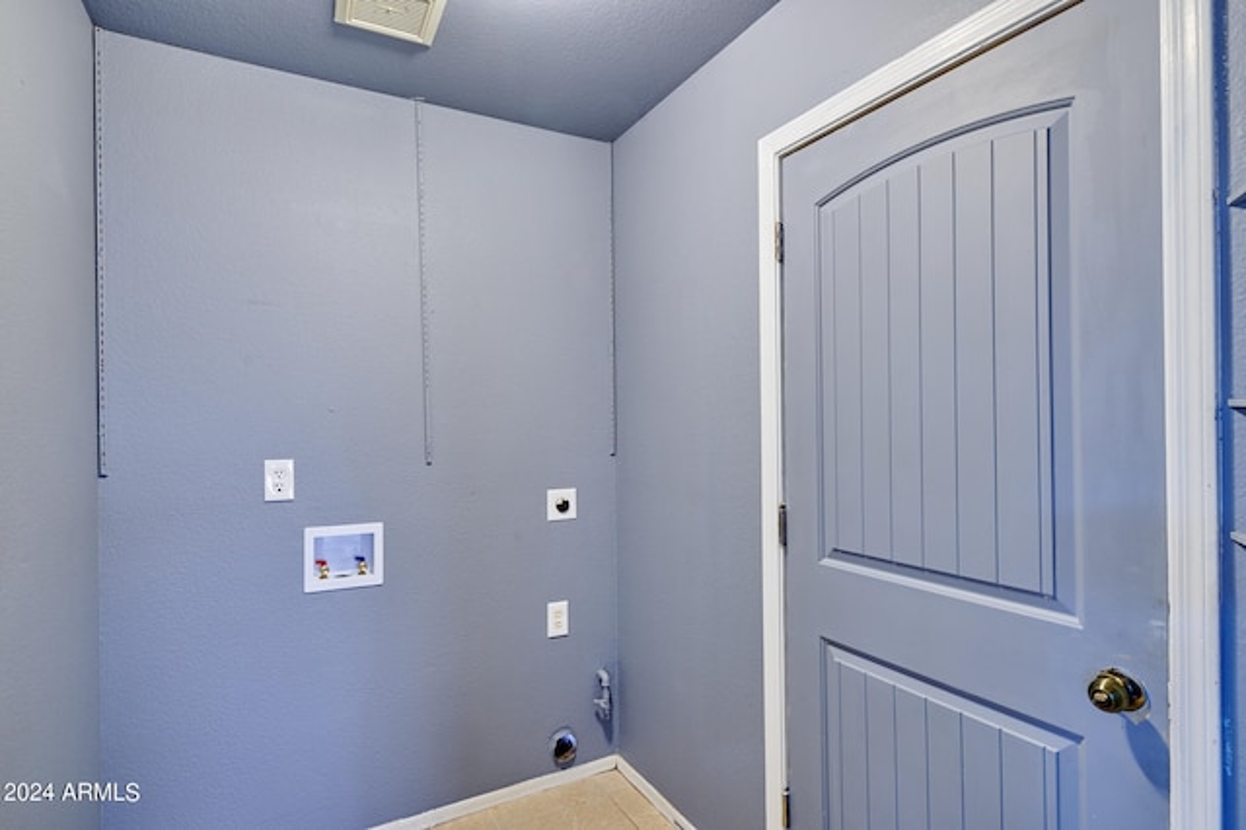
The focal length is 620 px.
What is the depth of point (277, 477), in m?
1.920
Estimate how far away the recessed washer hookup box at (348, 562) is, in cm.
200.2
